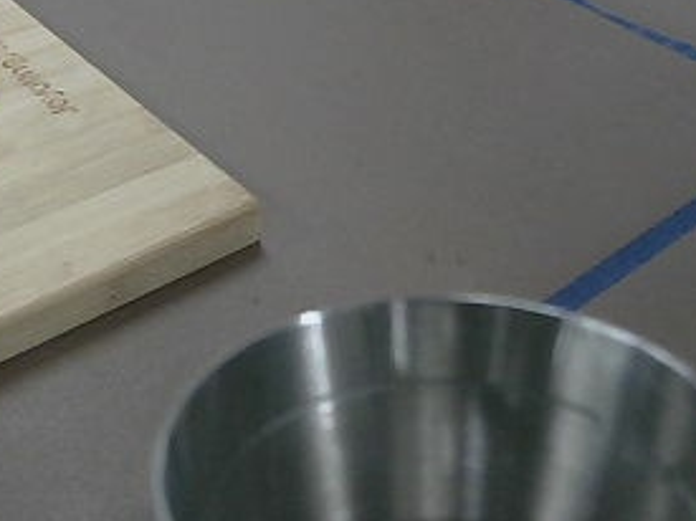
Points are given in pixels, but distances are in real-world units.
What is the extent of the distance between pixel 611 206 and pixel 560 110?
65mm

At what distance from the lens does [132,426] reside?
340mm

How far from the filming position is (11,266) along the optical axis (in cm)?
36.2

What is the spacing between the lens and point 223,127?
0.46m

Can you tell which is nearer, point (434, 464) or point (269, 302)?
point (434, 464)

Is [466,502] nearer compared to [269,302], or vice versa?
[466,502]

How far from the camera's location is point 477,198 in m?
0.43

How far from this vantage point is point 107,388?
0.35m

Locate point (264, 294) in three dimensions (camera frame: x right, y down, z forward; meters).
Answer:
(-0.027, 0.011, 0.386)

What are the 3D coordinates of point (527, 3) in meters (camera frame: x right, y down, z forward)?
(0.086, -0.123, 0.557)

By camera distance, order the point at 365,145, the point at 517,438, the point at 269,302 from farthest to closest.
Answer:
the point at 365,145
the point at 269,302
the point at 517,438

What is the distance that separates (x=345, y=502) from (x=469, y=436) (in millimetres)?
22

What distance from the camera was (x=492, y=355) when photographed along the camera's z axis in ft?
0.61

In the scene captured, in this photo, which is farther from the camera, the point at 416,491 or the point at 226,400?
the point at 416,491

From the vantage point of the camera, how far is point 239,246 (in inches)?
15.71

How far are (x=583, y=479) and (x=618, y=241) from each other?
250 mm

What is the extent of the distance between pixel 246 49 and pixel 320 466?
34.8 cm

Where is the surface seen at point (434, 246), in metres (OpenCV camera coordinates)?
(0.030, -0.005, 0.411)

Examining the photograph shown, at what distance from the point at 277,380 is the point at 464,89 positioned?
334 mm

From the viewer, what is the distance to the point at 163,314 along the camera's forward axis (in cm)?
37.6

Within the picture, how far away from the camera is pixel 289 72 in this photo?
0.49m

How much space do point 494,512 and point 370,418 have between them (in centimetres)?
2.5

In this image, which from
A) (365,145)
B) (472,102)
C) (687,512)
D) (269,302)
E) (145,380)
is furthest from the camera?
(472,102)
